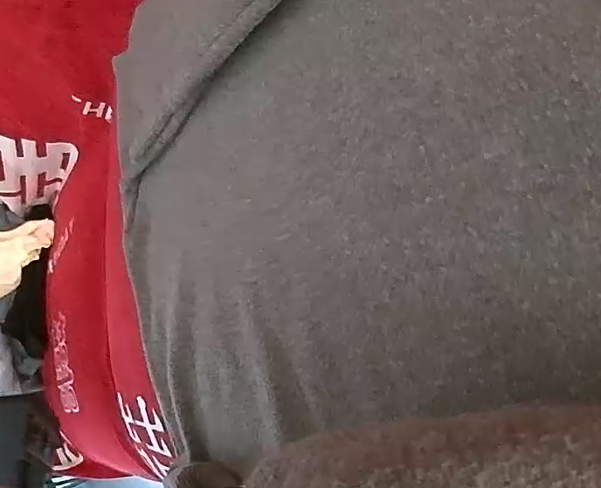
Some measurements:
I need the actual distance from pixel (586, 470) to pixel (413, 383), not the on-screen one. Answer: 7.8cm
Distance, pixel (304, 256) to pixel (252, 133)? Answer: 6.7cm
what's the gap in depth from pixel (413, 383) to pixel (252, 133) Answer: 7.9cm
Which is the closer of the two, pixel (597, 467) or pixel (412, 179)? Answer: Pixel (597, 467)
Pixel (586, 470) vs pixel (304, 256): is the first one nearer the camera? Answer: Yes
